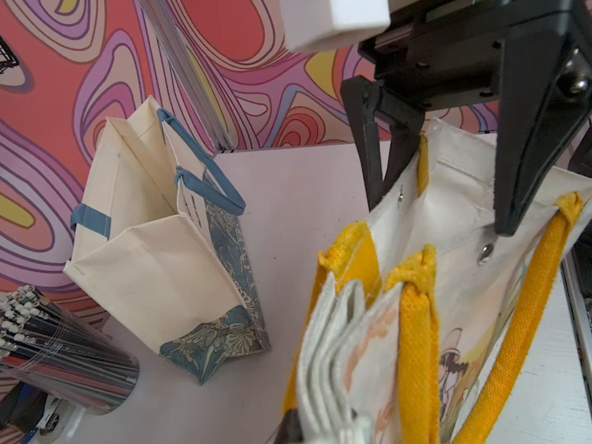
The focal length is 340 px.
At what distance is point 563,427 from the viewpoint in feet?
1.028

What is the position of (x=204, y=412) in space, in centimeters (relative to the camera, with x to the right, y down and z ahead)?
(-11.9, 23.6, 44.1)

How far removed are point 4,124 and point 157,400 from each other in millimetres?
438

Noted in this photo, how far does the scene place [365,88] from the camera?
0.661ft

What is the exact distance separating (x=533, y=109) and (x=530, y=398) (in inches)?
13.52

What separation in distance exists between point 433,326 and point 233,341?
1.251ft

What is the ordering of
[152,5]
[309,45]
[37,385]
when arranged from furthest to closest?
[152,5] → [37,385] → [309,45]

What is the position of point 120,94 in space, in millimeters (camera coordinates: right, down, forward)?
(-341, -232, 696)

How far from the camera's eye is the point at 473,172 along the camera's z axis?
19.2 centimetres

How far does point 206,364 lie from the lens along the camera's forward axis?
0.464m

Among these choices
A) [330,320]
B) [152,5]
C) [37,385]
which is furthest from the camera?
[152,5]

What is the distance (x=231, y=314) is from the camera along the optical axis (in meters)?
0.418

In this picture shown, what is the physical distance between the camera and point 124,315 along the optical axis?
35.8cm

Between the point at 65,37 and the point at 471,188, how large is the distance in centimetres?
69.3

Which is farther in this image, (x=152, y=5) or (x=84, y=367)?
(x=152, y=5)

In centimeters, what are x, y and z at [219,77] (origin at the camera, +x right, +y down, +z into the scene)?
(-17.8, -31.7, 82.8)

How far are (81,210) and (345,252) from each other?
36.4 cm

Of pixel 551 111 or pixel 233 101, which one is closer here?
pixel 551 111

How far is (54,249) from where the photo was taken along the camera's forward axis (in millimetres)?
580

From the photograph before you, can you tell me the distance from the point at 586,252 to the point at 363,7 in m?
0.478

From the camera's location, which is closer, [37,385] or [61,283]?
[37,385]

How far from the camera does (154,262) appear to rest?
351 mm

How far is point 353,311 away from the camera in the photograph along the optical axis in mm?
109
